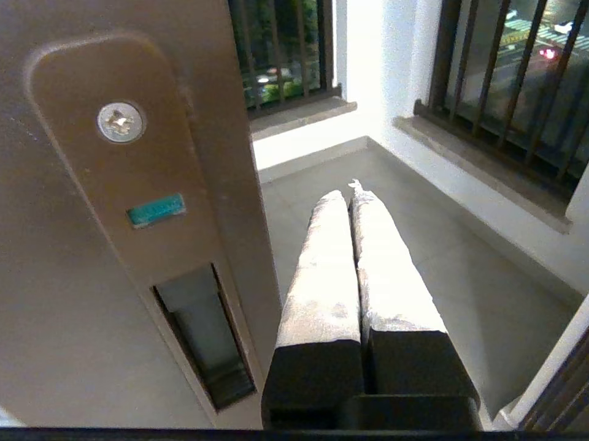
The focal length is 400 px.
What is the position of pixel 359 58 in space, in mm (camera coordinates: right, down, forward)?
(320, -805, 1981)

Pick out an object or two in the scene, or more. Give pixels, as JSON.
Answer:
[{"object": "recessed pull plate", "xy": [121, 203]}]

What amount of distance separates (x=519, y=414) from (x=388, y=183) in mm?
1192

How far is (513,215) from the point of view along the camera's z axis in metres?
1.476

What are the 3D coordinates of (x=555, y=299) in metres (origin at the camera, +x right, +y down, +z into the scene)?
(0.940, 0.284, 1.393)

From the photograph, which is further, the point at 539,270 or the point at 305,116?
the point at 305,116

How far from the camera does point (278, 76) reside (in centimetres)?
195.2

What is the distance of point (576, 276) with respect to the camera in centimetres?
131.4

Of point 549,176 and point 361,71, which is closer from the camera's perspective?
point 549,176

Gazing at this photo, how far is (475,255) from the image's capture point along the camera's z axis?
1.580 m

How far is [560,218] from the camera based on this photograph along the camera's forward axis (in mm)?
1282

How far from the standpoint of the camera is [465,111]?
169.6 cm

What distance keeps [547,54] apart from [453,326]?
0.968 metres

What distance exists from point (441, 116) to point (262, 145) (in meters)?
0.834

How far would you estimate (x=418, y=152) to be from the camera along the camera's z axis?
6.163 ft

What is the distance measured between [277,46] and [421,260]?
1165 mm

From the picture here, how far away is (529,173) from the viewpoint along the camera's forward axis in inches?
55.63

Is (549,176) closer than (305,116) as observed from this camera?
Yes
